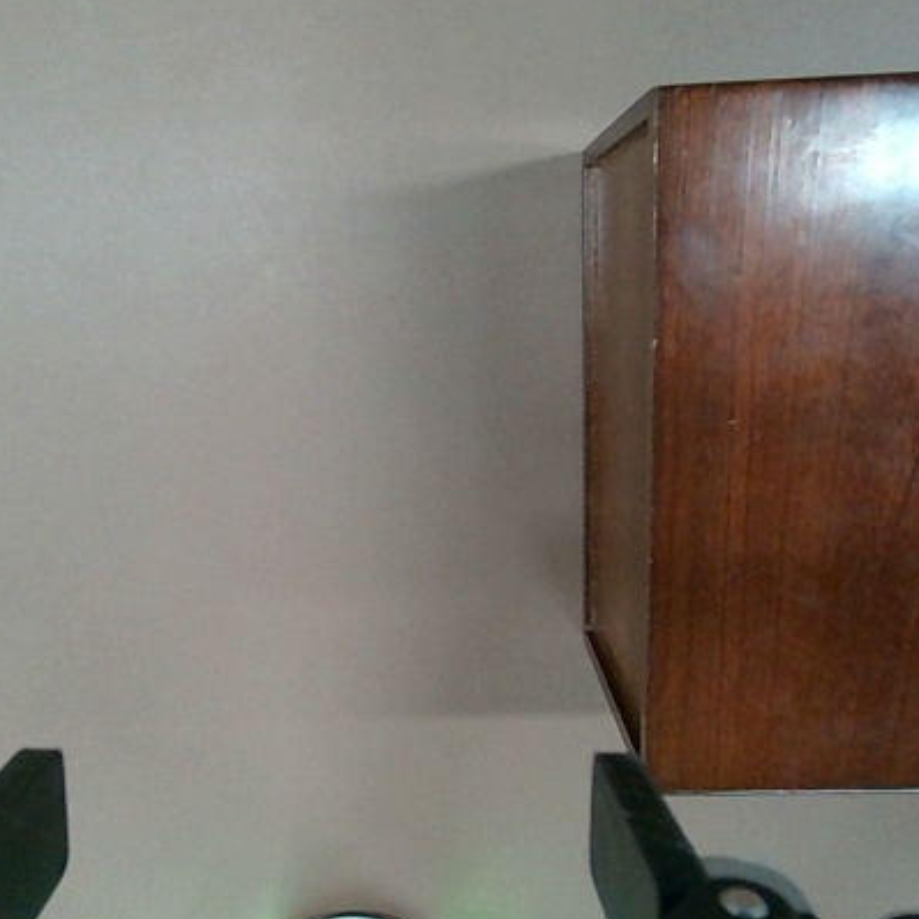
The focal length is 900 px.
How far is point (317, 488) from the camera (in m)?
0.66
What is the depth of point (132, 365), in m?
0.65
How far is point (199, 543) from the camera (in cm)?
67.4
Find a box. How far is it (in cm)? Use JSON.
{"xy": [860, 428], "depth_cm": 41.6}
